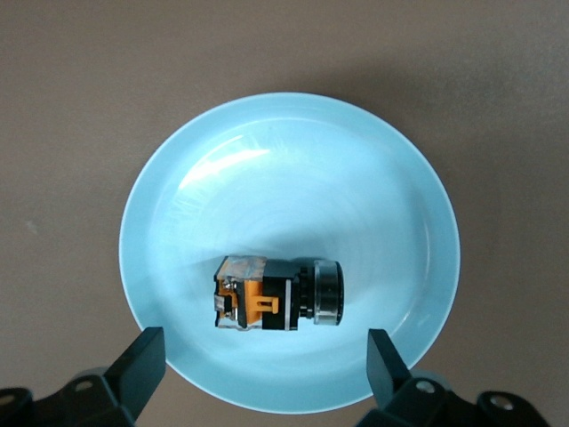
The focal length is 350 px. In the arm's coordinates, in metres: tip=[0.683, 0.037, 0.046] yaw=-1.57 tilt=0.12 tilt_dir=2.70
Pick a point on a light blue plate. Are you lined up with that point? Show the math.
Light blue plate: pixel (276, 175)
Where the gripper would land: (268, 332)
Error right in the picture ~ 0.003 m
Error up in the picture ~ 0.078 m
Picture right, in the arm's axes = (cos(yaw), sin(yaw)) = (cos(-1.57), sin(-1.57)) = (0.001, -1.000)
Picture up, in the arm's axes = (-sin(yaw), cos(yaw)) = (1.000, 0.001)
Move = error right * picture right + error up * picture up = 0.003 * (0.001, -1.000) + 0.078 * (1.000, 0.001) = (0.078, -0.003) m
Target = tip + move = (0.683, 0.037) + (0.078, -0.003) = (0.761, 0.034) m
Length of the move = sqrt(0.078**2 + (-0.003)**2) = 0.078 m
Lined up (within 0.02 m)? 0.078 >= 0.02, so no
